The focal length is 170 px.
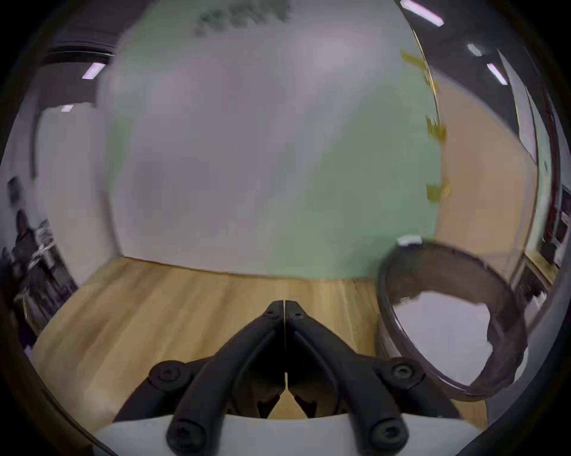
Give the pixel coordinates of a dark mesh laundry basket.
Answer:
(401,270)

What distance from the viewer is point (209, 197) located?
15.89 inches

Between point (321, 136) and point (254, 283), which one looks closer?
point (321, 136)

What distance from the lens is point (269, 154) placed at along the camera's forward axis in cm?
36.1

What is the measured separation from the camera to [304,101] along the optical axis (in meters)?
0.314

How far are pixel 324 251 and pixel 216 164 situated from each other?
1.151 ft

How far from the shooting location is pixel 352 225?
39.6cm

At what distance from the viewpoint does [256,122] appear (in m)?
0.338

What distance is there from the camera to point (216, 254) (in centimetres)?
45.6

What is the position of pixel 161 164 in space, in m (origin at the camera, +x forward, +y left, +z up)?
(0.381, 0.358, 0.187)

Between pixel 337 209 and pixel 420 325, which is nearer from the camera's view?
pixel 420 325

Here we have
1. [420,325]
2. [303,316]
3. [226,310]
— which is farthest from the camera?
[226,310]

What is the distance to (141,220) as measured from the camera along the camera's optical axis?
0.446 meters

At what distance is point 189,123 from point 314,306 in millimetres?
564

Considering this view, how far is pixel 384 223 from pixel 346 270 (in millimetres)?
163

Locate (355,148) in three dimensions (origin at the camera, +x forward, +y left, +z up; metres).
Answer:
(0.339, -0.160, 0.184)

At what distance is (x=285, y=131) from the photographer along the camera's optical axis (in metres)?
0.341

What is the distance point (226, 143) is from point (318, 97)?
24.3 cm
